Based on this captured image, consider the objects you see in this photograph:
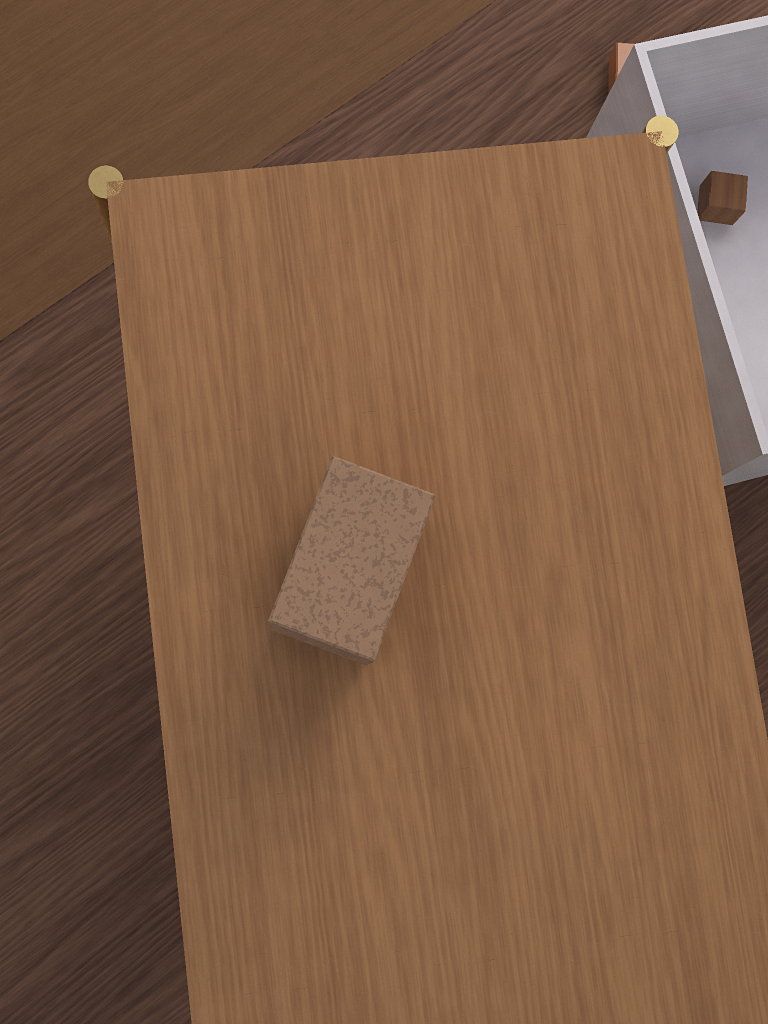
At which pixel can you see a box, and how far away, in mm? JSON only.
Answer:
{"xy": [351, 561], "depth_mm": 414}

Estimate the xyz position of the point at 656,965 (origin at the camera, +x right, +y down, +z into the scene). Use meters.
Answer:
(0.101, 0.168, 0.449)

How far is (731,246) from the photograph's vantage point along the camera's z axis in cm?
100.2

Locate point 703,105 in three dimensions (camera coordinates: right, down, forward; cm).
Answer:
(25.4, -32.3, 96.1)

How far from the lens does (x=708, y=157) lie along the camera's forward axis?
1013mm

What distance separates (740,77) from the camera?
927mm

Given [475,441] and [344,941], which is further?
[475,441]

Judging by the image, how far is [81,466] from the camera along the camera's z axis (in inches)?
36.93

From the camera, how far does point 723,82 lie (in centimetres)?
92.7

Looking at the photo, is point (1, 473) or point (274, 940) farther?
point (1, 473)

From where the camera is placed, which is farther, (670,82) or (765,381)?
(765,381)

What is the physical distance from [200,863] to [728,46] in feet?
2.306

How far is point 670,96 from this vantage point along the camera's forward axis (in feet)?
3.041

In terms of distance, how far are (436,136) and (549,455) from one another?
23.62 inches

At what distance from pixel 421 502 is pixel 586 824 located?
0.463 feet

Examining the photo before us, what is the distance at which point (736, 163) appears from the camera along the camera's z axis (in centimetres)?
101.4

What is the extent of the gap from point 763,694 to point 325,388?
60.5cm

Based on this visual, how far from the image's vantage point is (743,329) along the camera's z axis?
99.1 cm
